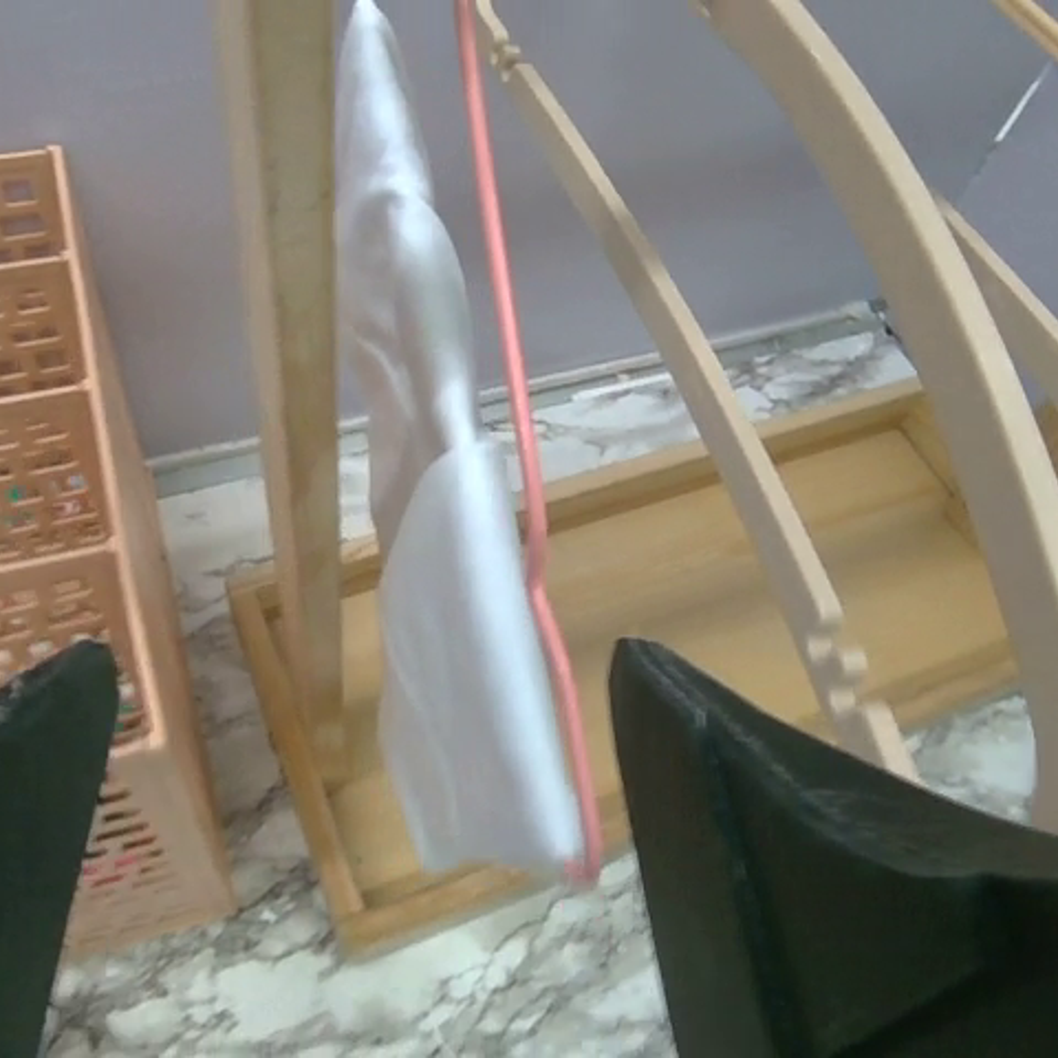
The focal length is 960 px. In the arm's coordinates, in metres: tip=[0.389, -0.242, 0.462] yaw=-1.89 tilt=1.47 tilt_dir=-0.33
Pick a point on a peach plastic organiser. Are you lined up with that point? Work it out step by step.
Peach plastic organiser: at (1, 441)
Spot straight below the gripper: (323, 1036)
Gap right in the picture ≈ -0.148 m
Gap up in the picture ≈ 0.195 m
Picture right, in the arm's axes = (cos(yaw), sin(yaw)) = (cos(-1.89), sin(-1.89)) = (-0.314, -0.949)
Picture up, in the arm's axes = (-sin(yaw), cos(yaw)) = (0.949, -0.314)
Move = gap right * picture right + gap up * picture up = -0.148 * (-0.314, -0.949) + 0.195 * (0.949, -0.314) = (0.232, 0.079) m
Target = tip + move = (0.389, -0.242) + (0.232, 0.079) = (0.621, -0.163) m
Distance to move = sqrt(0.232^2 + 0.079^2) = 0.245 m
Lined up (within 0.02 m)? 0.245 >= 0.02, so no
